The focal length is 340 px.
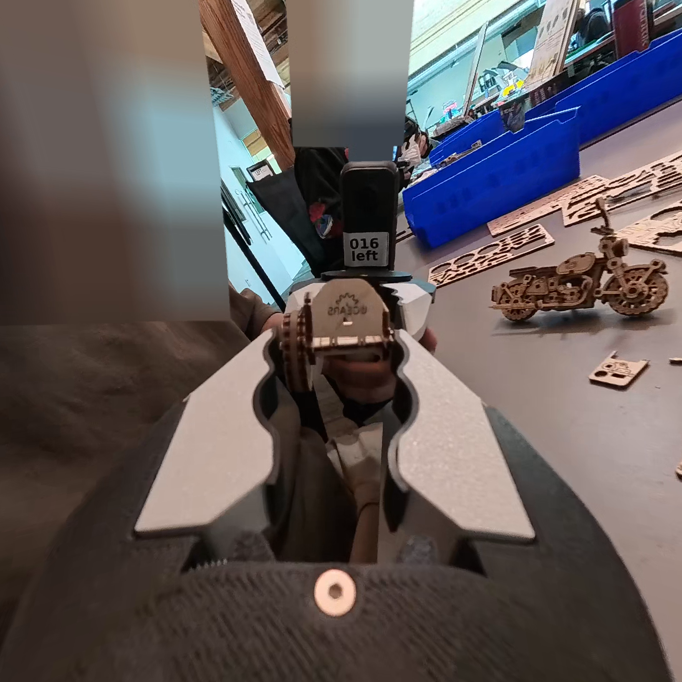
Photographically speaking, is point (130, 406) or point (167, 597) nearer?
point (167, 597)

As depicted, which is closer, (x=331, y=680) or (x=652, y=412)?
(x=331, y=680)

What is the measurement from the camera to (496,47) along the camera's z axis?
5.241m

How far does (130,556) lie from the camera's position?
5.5 cm

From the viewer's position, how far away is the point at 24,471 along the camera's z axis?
0.520 ft

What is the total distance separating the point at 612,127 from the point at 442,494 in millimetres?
1011

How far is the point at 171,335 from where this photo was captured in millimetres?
275

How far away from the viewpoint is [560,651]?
42 millimetres

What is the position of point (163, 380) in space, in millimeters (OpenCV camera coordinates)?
(-132, 31, 246)

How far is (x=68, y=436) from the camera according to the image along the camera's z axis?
181mm

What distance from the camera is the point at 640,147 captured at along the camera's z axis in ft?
1.889

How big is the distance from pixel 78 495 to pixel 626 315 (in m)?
0.383

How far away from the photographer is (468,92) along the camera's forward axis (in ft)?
7.029

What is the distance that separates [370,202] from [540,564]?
256 millimetres

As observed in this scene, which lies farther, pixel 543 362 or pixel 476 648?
pixel 543 362

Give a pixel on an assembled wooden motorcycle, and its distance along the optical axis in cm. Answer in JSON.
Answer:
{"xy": [578, 285], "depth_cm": 29.6}

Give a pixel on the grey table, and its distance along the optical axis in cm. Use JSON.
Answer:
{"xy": [544, 393], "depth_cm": 24.1}

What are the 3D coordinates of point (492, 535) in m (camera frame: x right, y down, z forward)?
(0.028, 0.036, 0.060)

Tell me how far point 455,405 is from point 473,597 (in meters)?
0.049
